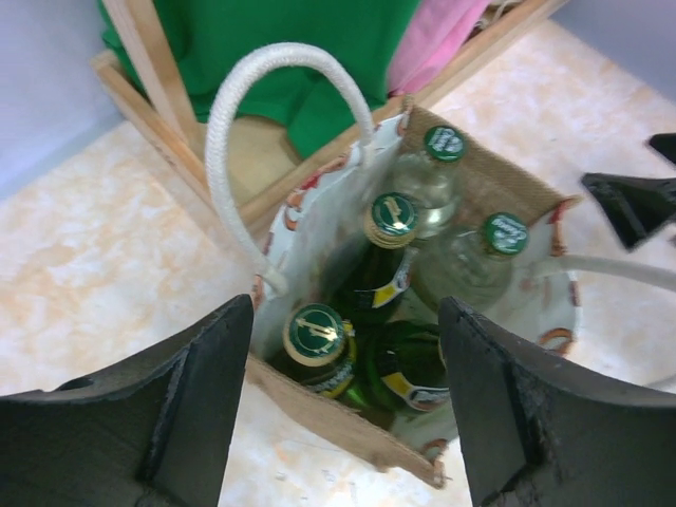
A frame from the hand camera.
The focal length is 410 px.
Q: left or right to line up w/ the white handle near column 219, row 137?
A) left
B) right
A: A
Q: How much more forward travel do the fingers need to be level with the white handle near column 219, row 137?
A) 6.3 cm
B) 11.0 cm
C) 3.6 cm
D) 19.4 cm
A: A
